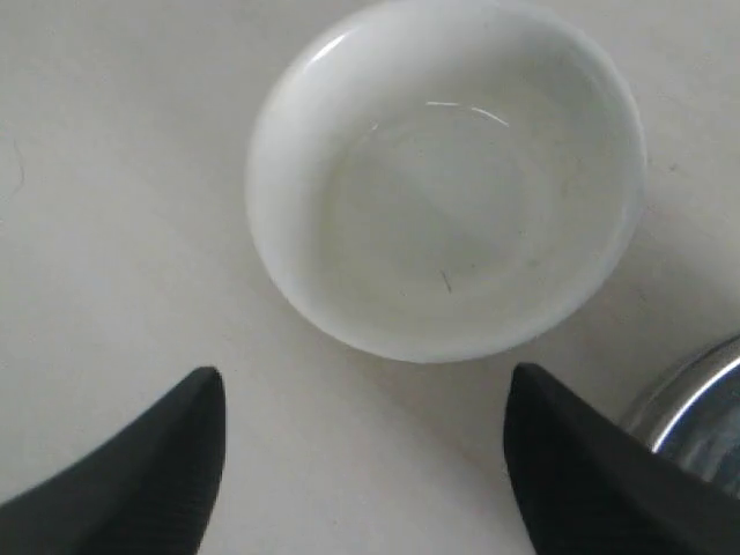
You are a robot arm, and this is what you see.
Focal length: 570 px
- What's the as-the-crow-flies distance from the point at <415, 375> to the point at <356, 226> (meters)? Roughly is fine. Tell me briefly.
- Estimated: 0.07 metres.
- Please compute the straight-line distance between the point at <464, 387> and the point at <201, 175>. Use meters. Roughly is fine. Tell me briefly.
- About 0.15 metres apart.
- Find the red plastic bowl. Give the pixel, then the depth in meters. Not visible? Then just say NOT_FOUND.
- NOT_FOUND
